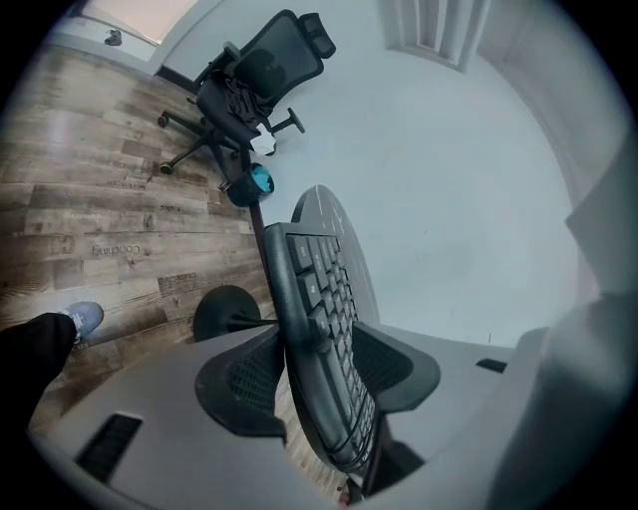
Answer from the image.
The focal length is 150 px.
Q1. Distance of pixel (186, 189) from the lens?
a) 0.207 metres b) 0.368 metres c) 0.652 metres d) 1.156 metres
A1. c

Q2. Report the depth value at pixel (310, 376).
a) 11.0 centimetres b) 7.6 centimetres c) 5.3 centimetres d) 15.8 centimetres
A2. b

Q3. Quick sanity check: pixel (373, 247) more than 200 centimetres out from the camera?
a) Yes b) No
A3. b

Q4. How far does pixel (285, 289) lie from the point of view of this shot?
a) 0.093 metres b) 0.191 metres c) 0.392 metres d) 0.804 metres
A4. a

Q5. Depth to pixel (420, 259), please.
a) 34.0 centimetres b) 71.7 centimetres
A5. b

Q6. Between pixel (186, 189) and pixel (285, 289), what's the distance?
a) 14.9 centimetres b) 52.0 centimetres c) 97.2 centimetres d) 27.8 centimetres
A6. c

